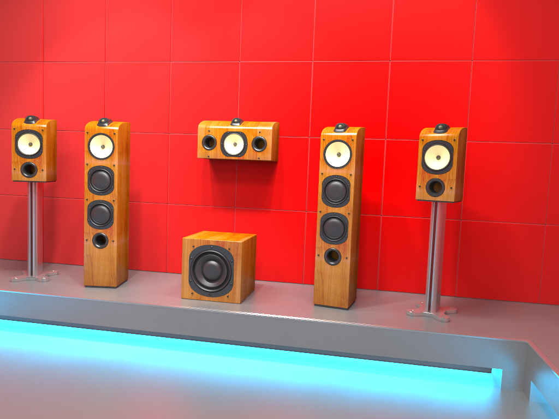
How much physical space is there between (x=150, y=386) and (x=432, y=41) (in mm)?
2572

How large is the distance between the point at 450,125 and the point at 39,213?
2.71m

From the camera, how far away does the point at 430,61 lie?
10.0ft

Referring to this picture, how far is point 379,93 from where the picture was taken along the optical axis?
313 centimetres

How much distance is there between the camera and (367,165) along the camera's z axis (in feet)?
10.4

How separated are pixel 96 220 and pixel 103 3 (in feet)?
5.31

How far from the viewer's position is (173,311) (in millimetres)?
2662

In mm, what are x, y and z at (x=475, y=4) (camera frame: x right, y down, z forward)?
(1207, -1265, 2987)

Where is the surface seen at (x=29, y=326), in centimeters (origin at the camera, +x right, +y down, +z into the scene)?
(-155, 72, 299)

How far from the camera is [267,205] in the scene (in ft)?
10.9

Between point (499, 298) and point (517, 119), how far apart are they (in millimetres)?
1128

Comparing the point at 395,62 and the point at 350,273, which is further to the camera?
the point at 395,62

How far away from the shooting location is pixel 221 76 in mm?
3325

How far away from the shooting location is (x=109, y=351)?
2640 millimetres

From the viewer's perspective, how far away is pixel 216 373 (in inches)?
94.8

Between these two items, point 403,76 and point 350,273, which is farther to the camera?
point 403,76

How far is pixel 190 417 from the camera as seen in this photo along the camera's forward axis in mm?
1980

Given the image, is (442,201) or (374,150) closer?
(442,201)

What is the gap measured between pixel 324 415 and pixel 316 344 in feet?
1.68

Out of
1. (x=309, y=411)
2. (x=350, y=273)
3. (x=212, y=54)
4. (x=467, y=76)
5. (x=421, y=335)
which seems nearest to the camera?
(x=309, y=411)

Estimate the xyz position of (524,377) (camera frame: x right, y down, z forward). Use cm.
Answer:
(118, 81, 232)

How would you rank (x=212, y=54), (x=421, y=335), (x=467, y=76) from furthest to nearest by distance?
(x=212, y=54)
(x=467, y=76)
(x=421, y=335)

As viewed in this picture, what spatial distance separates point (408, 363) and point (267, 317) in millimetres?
814
